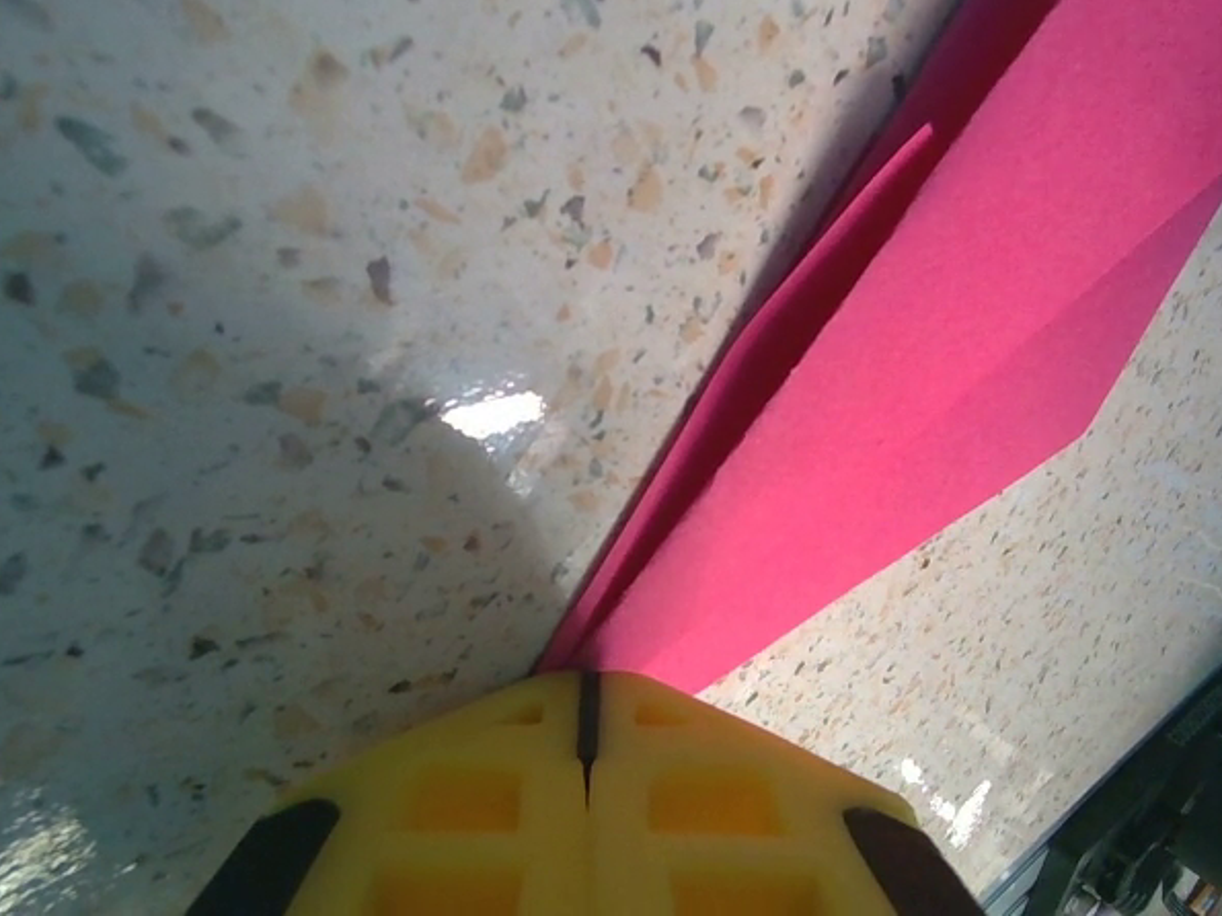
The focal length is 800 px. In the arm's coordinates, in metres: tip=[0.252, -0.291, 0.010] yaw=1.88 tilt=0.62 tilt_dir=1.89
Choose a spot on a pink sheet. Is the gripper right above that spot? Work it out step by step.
Pink sheet: at (949, 335)
Spot straight below the gripper: (577, 703)
Error right in the image ~ 0.057 m
Error up in the image ~ 0.035 m
Image right, in the arm's axes = (cos(yaw), sin(yaw)) = (cos(1.88), sin(1.88)) = (-0.304, 0.953)
Image up, in the arm's axes = (-sin(yaw), cos(yaw)) = (-0.953, -0.304)
Move = error right * image right + error up * image up = 0.057 * (-0.304, 0.953) + 0.035 * (-0.953, -0.304) = (-0.051, 0.044) m
Goal = tip + move = (0.252, -0.291) + (-0.051, 0.044) = (0.201, -0.247) m
Distance to move = sqrt((-0.051)**2 + 0.044**2) = 0.067 m
Lined up (within 0.02 m)? 0.067 >= 0.02, so no
